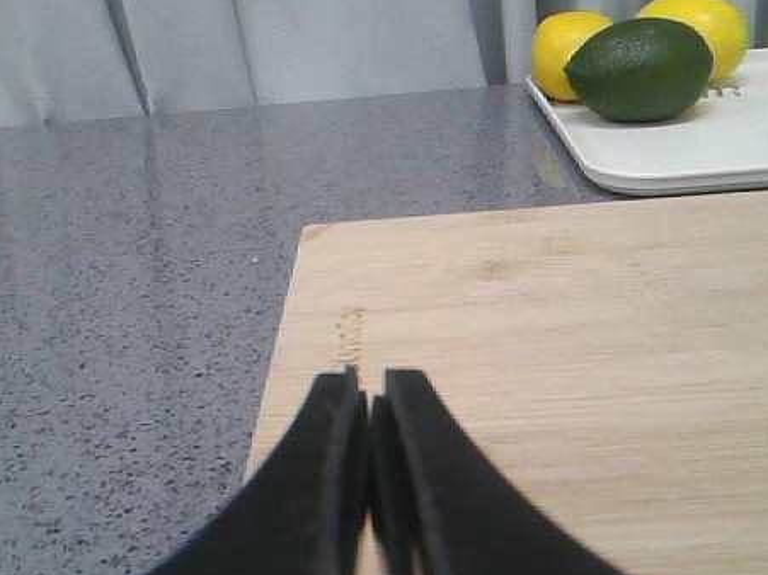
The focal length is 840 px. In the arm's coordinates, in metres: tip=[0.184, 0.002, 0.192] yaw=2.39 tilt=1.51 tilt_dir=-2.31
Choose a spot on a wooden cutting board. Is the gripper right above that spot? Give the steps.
Wooden cutting board: at (683, 370)
Going straight down, the gripper lands: below the image
Gap right in the image ~ 0.094 m
Gap up in the image ~ 0.119 m
Image right, in the arm's axes = (cos(yaw), sin(yaw)) = (cos(2.39), sin(2.39)) = (-0.731, 0.683)
Image up, in the arm's axes = (-sin(yaw), cos(yaw)) = (-0.683, -0.731)
Move = gap right * image right + gap up * image up = 0.094 * (-0.731, 0.683) + 0.119 * (-0.683, -0.731) = (-0.150, -0.023) m
Target = tip + move = (0.184, 0.002) + (-0.150, -0.023) = (0.034, -0.021) m
Length of the move = sqrt((-0.150)**2 + (-0.023)**2) = 0.152 m
Lined up (within 0.02 m)? 0.152 >= 0.02, so no
